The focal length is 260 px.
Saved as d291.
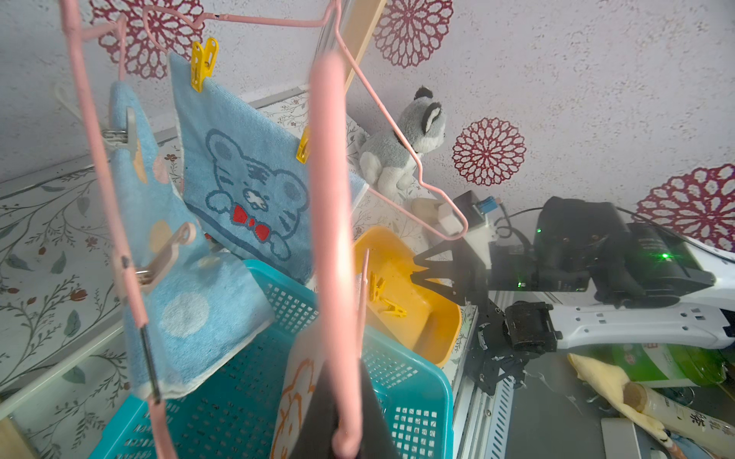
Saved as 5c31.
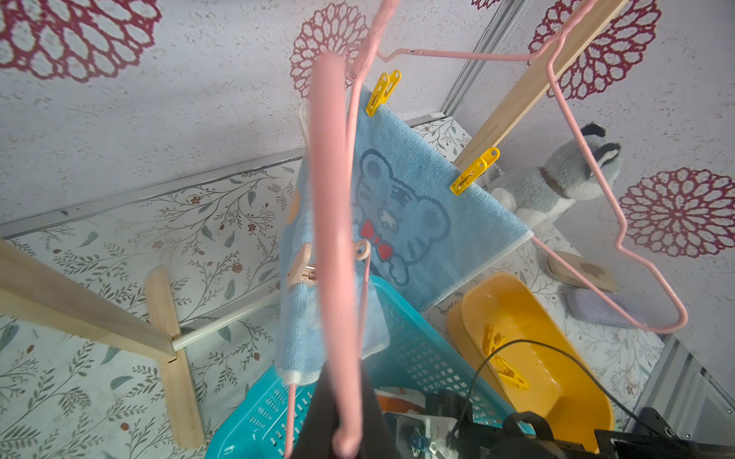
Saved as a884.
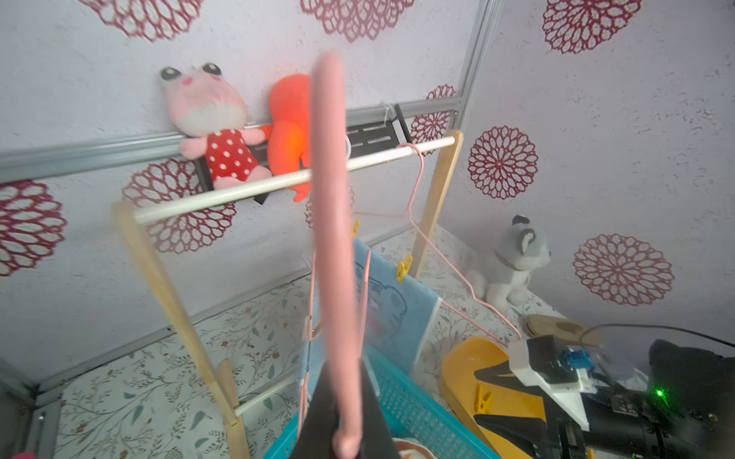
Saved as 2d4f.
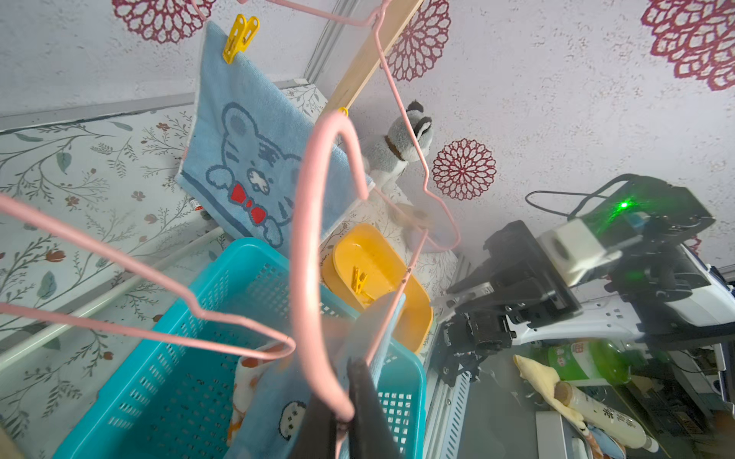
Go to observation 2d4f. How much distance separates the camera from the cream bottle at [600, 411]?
68.7cm
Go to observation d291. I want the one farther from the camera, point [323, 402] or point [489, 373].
point [489, 373]
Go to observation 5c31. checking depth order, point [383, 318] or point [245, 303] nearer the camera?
point [383, 318]
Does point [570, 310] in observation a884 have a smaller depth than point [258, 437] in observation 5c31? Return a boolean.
false
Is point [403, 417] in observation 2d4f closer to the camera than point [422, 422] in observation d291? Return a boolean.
false
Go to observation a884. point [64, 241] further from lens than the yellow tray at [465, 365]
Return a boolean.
false
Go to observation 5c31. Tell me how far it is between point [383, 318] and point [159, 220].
38.8cm
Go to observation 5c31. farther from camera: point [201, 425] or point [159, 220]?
point [159, 220]
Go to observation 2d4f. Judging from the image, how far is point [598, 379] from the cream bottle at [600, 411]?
8.8cm
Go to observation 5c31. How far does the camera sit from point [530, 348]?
46.3cm
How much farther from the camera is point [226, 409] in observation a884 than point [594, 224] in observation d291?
17.2cm
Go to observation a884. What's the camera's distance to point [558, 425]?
26.4cm
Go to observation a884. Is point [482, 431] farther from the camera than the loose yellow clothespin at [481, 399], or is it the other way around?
the loose yellow clothespin at [481, 399]
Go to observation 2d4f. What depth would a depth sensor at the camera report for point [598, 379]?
67.7cm
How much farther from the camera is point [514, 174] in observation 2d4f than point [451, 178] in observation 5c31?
40.5cm
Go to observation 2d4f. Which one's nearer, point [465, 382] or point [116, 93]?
point [116, 93]
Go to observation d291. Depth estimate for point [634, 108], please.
48.8cm
